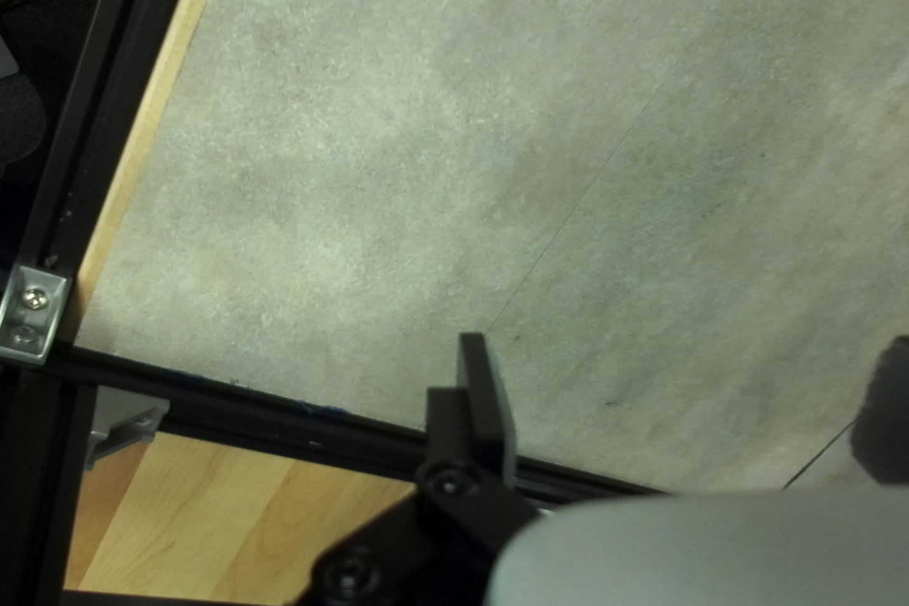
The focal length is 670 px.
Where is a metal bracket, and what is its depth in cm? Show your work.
Pixel: (36, 289)
Opposite edges: (15, 359), (44, 270)
Apparent size = sqrt((44 - 15)**2 + (359 - 270)**2) = 94 px
True size ~ 3.4 cm
Depth = focal length * true size / apparent size = 670 * 3.4 / 94 = 24.2 cm
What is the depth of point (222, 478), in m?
0.35
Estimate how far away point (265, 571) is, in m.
0.40
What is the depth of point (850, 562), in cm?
7.2
